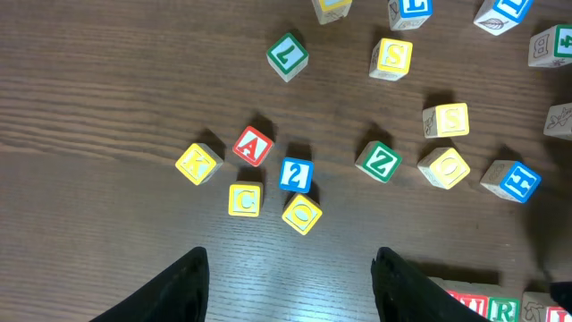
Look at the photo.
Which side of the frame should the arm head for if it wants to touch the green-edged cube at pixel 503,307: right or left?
Right.
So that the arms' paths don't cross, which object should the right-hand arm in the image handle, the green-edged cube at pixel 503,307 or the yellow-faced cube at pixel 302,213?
The green-edged cube.
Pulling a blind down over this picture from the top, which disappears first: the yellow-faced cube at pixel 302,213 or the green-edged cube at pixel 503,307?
The yellow-faced cube.
